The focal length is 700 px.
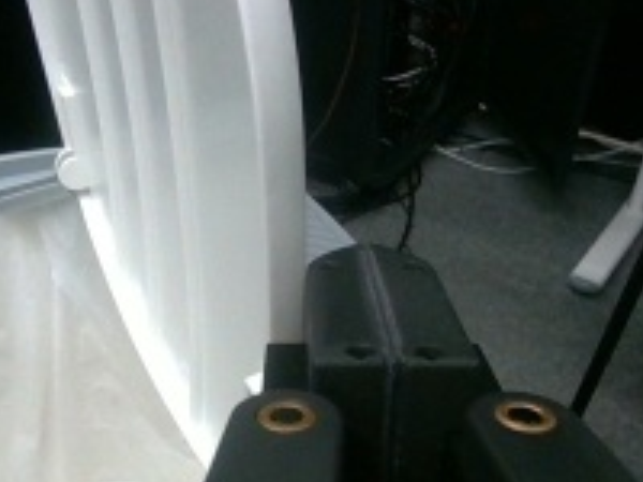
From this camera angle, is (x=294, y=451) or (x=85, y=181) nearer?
(x=294, y=451)

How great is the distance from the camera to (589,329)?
139.7 centimetres

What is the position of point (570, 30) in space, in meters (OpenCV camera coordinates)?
(0.514, -0.434, 1.485)

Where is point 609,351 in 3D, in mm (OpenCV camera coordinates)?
(404, 157, 990)

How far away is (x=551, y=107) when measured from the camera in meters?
1.594

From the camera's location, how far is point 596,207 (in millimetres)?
1768

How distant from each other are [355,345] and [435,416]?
0.48 inches

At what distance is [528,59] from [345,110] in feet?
1.613

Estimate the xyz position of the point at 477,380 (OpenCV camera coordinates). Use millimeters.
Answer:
(18, 16, 79)

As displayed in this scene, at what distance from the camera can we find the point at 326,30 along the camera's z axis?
4.667ft

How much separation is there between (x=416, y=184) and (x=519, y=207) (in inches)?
10.42

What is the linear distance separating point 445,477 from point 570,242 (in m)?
1.661

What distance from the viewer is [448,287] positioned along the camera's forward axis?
4.976 ft

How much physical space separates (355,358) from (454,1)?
194.4 cm

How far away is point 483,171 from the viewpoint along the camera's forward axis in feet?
6.274

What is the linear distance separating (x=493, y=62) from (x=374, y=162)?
0.509 metres

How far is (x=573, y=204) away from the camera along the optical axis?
1.778m

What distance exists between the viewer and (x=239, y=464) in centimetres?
6.3

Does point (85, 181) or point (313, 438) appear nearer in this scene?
point (313, 438)

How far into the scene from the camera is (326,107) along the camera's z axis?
1546 millimetres
